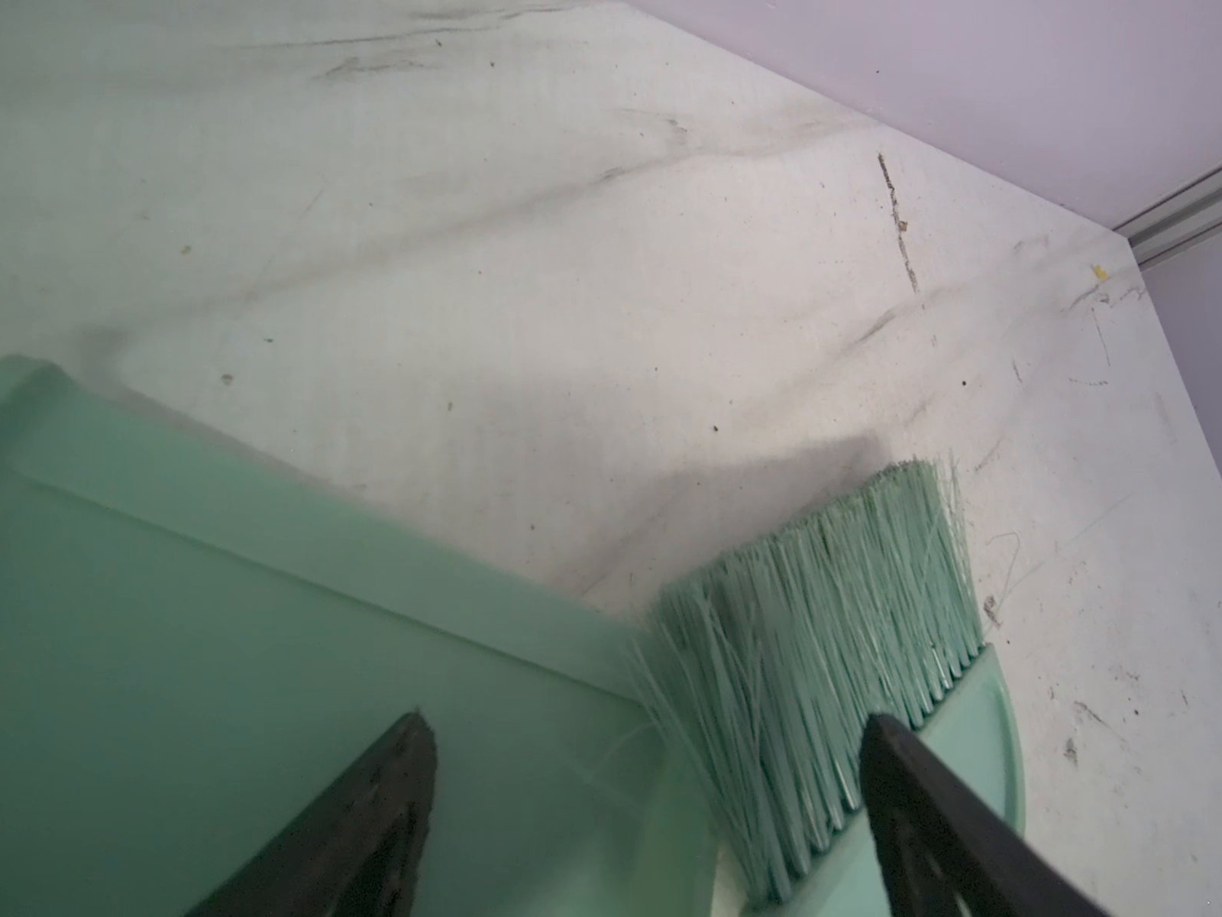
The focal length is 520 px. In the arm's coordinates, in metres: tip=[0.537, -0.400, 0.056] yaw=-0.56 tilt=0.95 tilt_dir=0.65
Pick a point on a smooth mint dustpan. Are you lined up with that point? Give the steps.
Smooth mint dustpan: at (211, 635)
Going straight down, the gripper lands at: (594, 739)
Gap right in the image ≈ -0.074 m
Gap up in the image ≈ 0.018 m
Image right, in the arm's axes = (cos(yaw), sin(yaw)) = (cos(-0.56), sin(-0.56)) = (0.847, -0.531)
Image up, in the arm's axes = (-sin(yaw), cos(yaw)) = (0.531, 0.847)
Move = gap right × image right + gap up × image up = -0.074 × (0.847, -0.531) + 0.018 × (0.531, 0.847) = (-0.053, 0.055) m
Target = tip + move = (0.537, -0.400) + (-0.053, 0.055) = (0.484, -0.345) m
Length of the move = √((-0.053)² + 0.055²) = 0.076 m
Lined up (within 0.02 m)? 0.076 ≥ 0.02, so no
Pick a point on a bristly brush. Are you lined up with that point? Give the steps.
Bristly brush: at (822, 635)
Going straight down, the gripper lands at: (594, 739)
Gap right in the image ≈ 0.052 m
Gap up in the image ≈ 0.021 m
Image right, in the arm's axes = (cos(yaw), sin(yaw)) = (cos(-0.56), sin(-0.56)) = (0.847, -0.531)
Image up, in the arm's axes = (-sin(yaw), cos(yaw)) = (0.531, 0.847)
Move = gap right × image right + gap up × image up = 0.052 × (0.847, -0.531) + 0.021 × (0.531, 0.847) = (0.055, -0.010) m
Target = tip + move = (0.537, -0.400) + (0.055, -0.010) = (0.592, -0.410) m
Length of the move = √(0.055² + (-0.010)²) = 0.056 m
Lined up (within 0.02 m)? 0.056 ≥ 0.02, so no
